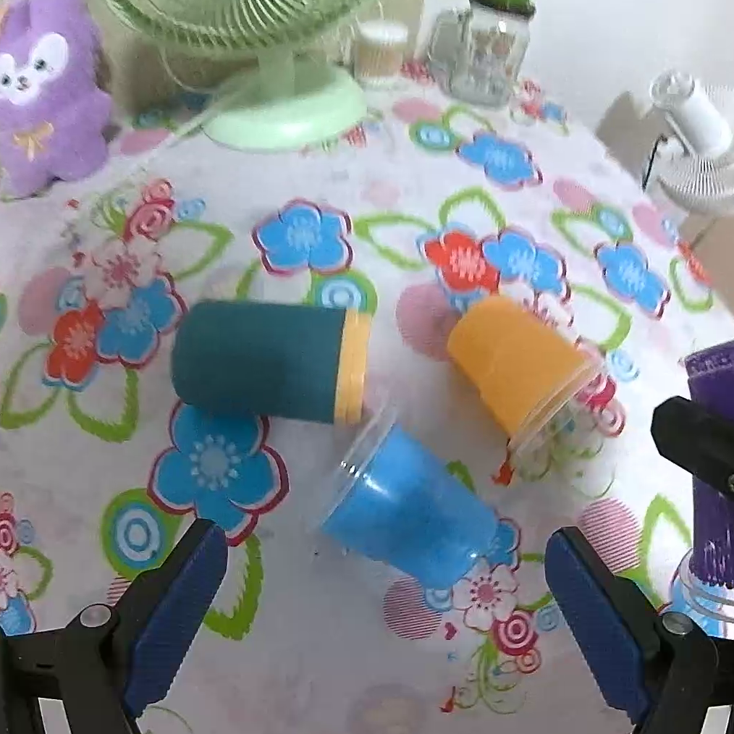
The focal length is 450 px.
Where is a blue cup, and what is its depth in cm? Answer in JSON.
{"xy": [415, 515], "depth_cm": 19.2}
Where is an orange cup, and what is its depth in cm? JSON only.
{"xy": [513, 363], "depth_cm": 23.2}
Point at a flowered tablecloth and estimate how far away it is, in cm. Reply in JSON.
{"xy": [307, 681], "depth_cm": 21.0}
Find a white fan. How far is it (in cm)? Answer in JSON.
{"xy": [719, 145], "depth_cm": 50.1}
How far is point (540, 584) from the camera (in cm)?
24.2
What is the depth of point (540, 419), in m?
0.217
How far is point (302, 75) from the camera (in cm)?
37.6
